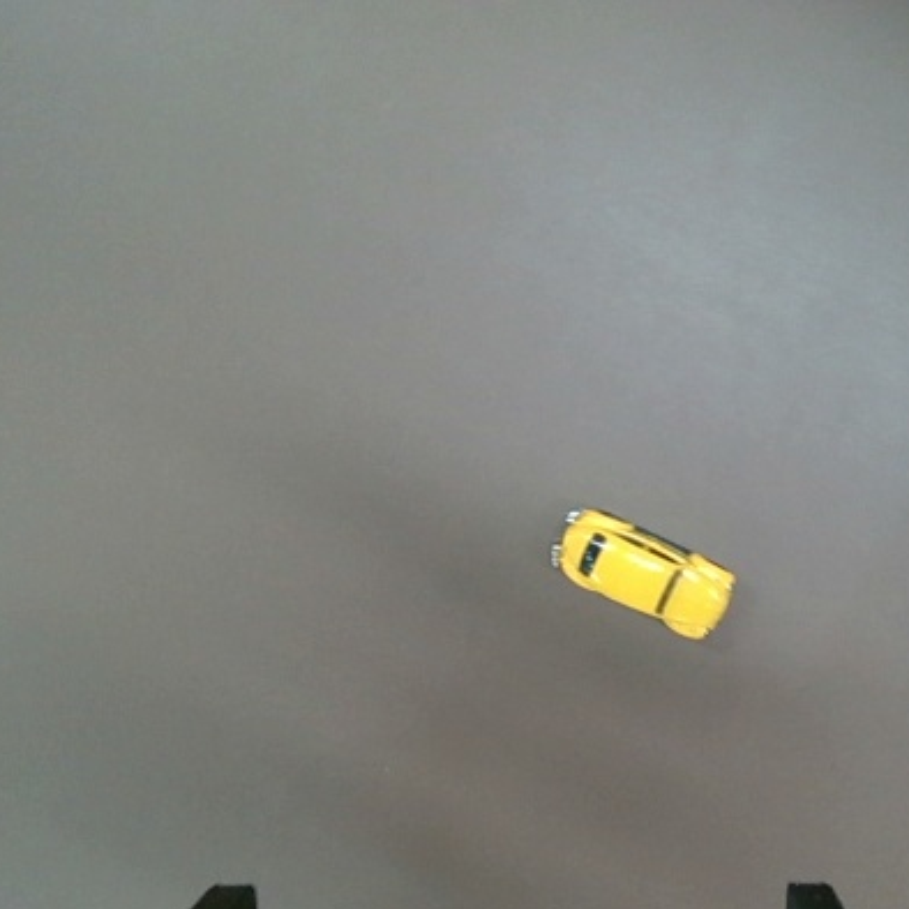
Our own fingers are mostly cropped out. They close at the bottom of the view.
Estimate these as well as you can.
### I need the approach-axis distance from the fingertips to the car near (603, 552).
approx. 359 mm

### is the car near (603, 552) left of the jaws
no

